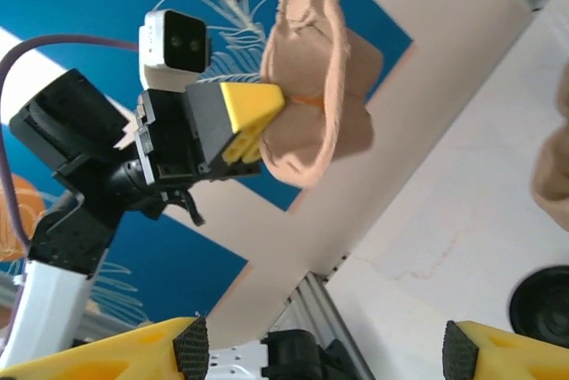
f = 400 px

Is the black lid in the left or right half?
right
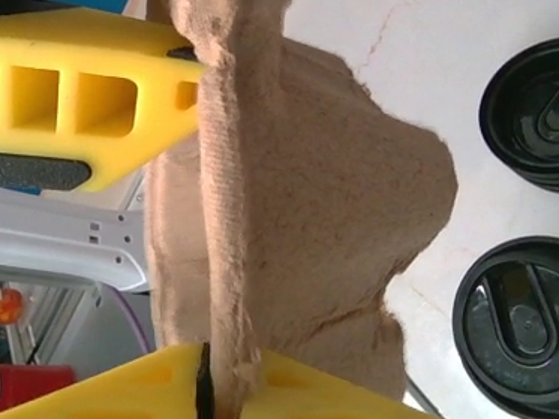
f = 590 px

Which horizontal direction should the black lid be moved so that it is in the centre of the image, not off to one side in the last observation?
left
